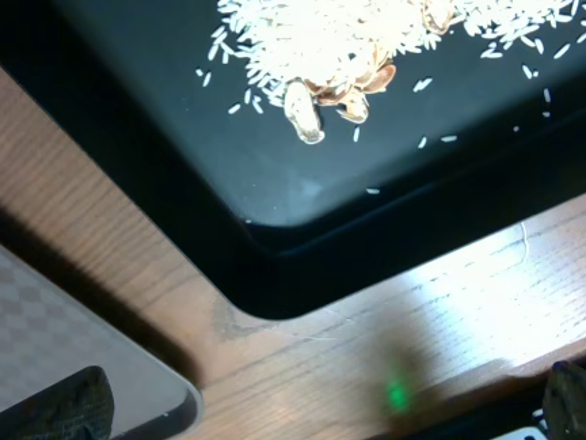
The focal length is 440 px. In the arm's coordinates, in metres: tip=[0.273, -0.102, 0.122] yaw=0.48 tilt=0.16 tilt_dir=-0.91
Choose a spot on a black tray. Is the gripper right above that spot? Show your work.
Black tray: pixel (255, 197)
Where the gripper would land: (312, 160)
Gap right in the image ≈ -0.028 m
Gap up in the image ≈ -0.021 m
Image right, in the arm's axes = (cos(yaw), sin(yaw)) = (cos(0.48), sin(0.48)) = (0.887, 0.462)
Image up, in the arm's axes = (-sin(yaw), cos(yaw)) = (-0.462, 0.887)
Move = gap right · image right + gap up · image up = -0.028 · (0.887, 0.462) + (-0.021) · (-0.462, 0.887) = (-0.015, -0.032) m
Target = tip + move = (0.273, -0.102) + (-0.015, -0.032) = (0.258, -0.134) m
Length of the move = √((-0.015)² + (-0.032)²) = 0.035 m
Lined up (within 0.02 m)? 0.035 ≥ 0.02, so no
